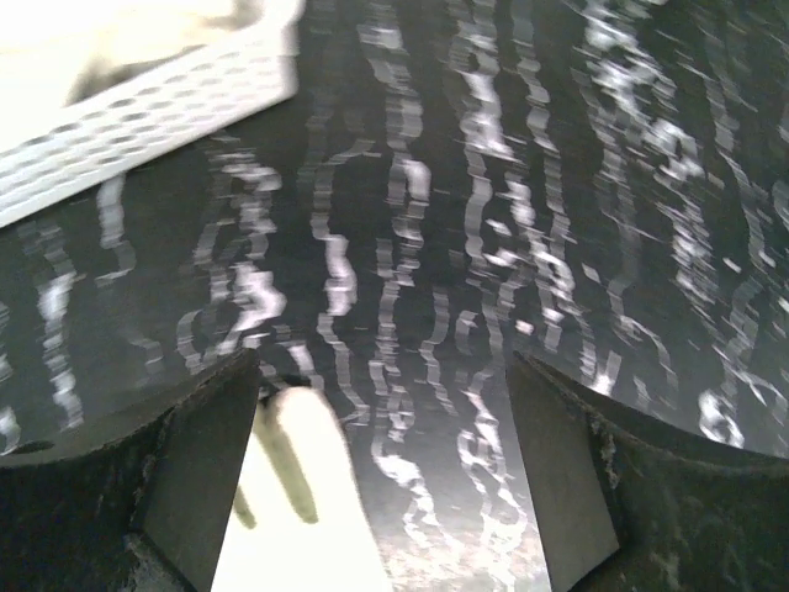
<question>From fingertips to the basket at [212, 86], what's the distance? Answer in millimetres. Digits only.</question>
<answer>203</answer>
